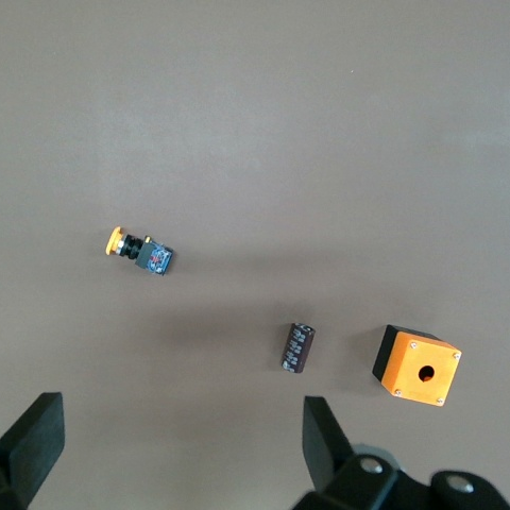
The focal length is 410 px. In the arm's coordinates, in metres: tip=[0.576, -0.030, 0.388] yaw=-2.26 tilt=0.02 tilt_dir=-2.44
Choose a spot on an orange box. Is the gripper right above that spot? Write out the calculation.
Orange box: pixel (415, 366)
Going straight down, the gripper lands at: (196, 266)
Error right in the picture ≈ 0.273 m
Error up in the picture ≈ -0.122 m
Picture right, in the arm's axes = (cos(yaw), sin(yaw)) = (cos(-2.26), sin(-2.26)) = (-0.636, -0.772)
Picture up, in the arm's axes = (-sin(yaw), cos(yaw)) = (0.772, -0.636)
Move = error right × picture right + error up × picture up = 0.273 × (-0.636, -0.772) + (-0.122) × (0.772, -0.636) = (-0.268, -0.133) m
Goal = tip + move = (0.576, -0.030) + (-0.268, -0.133) = (0.308, -0.163) m
Length of the move = √((-0.268)² + (-0.133)²) = 0.299 m
Lined up (within 0.02 m)? 0.299 ≥ 0.02, so no
